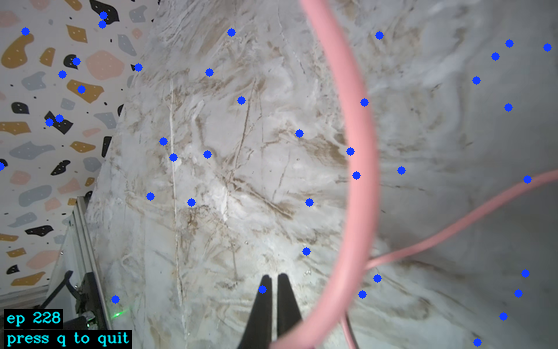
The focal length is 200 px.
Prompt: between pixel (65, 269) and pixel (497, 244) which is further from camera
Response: pixel (65, 269)

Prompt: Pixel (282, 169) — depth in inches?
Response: around 6.9 inches

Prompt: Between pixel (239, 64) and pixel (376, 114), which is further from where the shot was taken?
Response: pixel (239, 64)

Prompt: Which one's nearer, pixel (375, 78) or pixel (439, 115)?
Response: pixel (439, 115)

